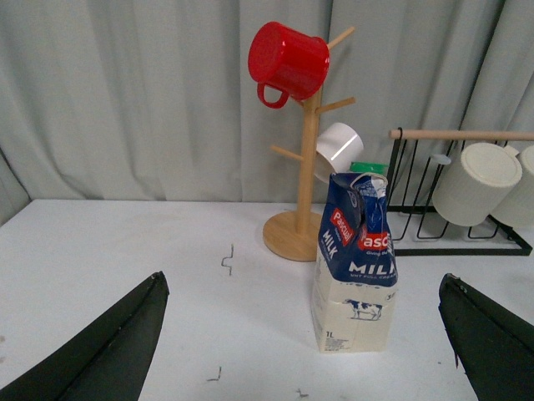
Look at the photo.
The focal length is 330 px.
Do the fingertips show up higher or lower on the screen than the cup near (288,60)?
Lower
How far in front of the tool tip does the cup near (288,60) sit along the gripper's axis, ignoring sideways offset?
11.8 inches
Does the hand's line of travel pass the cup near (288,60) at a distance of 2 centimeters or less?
No
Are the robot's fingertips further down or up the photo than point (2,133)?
Down
